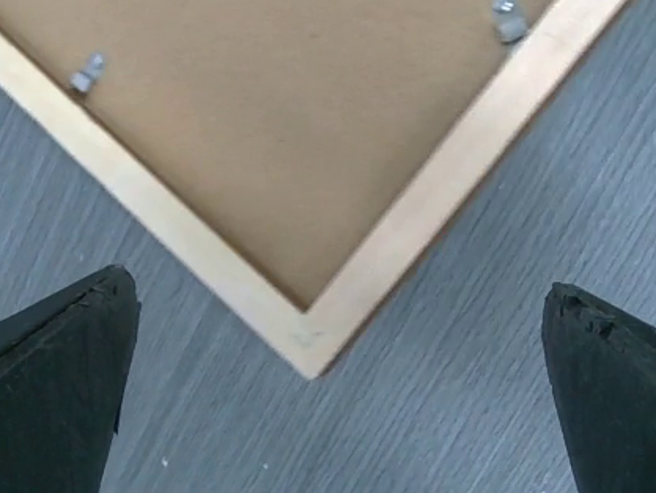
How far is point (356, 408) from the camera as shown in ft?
0.906

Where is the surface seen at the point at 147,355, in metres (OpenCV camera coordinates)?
(-0.077, 0.046, 0.295)

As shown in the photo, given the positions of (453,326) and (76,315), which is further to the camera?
(453,326)

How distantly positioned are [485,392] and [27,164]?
214mm

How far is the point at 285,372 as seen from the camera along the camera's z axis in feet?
0.923

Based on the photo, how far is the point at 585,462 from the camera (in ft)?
0.397

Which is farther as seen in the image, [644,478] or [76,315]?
[76,315]

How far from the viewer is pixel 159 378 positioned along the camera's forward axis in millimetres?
295

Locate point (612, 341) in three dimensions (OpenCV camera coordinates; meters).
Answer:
(0.046, 0.015, 0.109)

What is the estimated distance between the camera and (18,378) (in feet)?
0.320

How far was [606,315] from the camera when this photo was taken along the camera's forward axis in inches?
4.55

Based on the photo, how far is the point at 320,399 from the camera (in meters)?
0.279

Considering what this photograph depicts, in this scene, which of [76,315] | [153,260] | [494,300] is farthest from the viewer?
[153,260]

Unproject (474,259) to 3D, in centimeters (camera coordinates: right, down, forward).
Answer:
(5.6, 0.5, 25.6)

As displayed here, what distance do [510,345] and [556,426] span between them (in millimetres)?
35

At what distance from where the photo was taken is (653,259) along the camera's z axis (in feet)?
0.790

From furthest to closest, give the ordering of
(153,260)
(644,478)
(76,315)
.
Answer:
1. (153,260)
2. (76,315)
3. (644,478)

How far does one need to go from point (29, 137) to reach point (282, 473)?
17.8 cm

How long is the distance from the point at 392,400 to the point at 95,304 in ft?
0.553

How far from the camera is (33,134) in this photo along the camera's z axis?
11.55 inches

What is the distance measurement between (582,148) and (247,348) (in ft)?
0.502

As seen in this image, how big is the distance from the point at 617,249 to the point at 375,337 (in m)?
0.097

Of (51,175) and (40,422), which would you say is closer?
(40,422)
